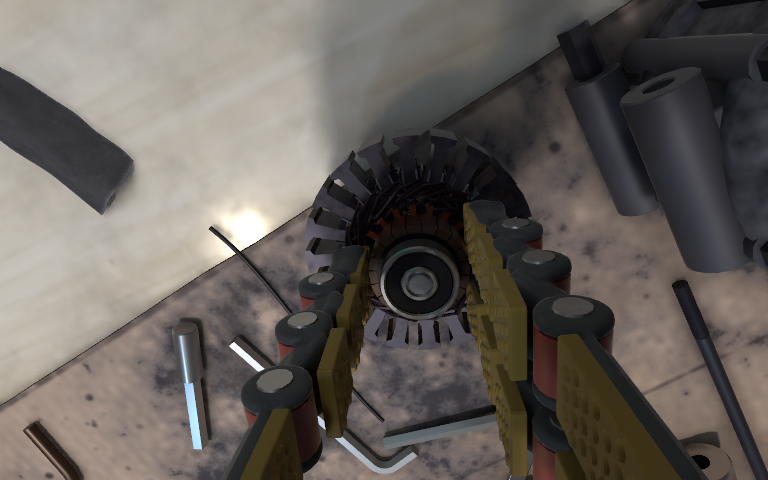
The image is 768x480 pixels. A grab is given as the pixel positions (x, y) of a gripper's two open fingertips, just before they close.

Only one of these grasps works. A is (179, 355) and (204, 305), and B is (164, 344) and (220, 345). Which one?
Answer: B

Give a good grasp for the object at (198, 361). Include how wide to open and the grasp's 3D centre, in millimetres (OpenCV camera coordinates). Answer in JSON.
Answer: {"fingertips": [[167, 384], [228, 385]], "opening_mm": 34, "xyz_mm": [-100, 78, 281]}

